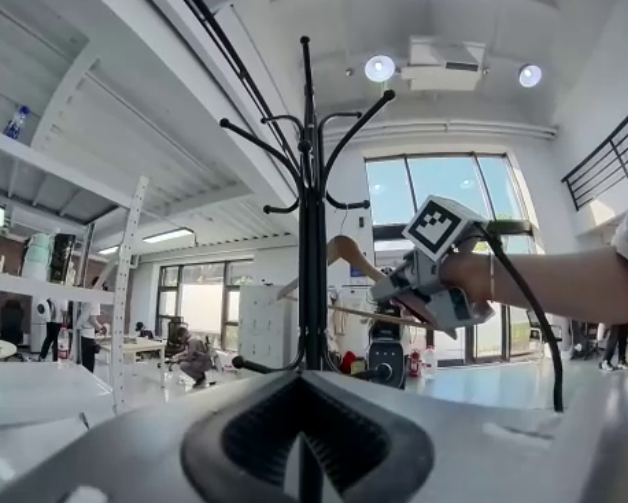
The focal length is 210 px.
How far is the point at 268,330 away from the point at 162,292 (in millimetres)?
3268

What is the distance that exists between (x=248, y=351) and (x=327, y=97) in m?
5.452

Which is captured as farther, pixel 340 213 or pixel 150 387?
pixel 340 213

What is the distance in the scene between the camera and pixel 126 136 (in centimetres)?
133.9

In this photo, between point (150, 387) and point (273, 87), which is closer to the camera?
point (150, 387)

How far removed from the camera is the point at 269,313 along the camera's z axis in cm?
324.2

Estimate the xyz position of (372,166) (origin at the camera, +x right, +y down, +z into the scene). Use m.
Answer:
(1.254, -1.820, 4.251)

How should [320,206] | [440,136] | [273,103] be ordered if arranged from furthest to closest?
[440,136], [273,103], [320,206]

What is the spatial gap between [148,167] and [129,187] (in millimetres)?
586

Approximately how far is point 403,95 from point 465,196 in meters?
2.498

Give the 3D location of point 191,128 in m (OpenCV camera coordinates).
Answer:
(-0.849, -0.899, 1.218)

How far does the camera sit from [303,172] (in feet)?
1.352

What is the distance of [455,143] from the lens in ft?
12.238

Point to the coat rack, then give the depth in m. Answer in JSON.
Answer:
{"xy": [306, 204], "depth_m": 0.395}

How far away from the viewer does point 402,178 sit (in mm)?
4051

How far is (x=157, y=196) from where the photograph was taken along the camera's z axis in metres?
2.351

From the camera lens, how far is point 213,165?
199.1 centimetres

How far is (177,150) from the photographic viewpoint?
1.678 m
